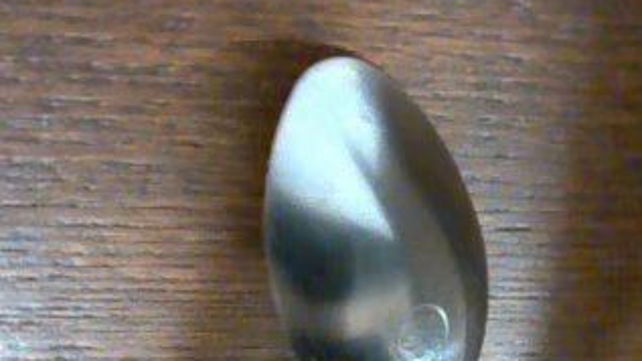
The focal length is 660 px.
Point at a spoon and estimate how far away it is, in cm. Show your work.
Pixel: (375, 252)
Opposite edges: (296, 354), (485, 306)
Apparent size = sqrt((485 - 296)**2 + (354 - 306)**2) = 195 px
Actual size ~ 2.4 cm
Distance = focal length * actual size / apparent size = 660 * 2.4 / 195 = 8.1 cm
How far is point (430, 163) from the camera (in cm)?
7.4
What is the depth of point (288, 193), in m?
0.074
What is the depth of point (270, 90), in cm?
7.6
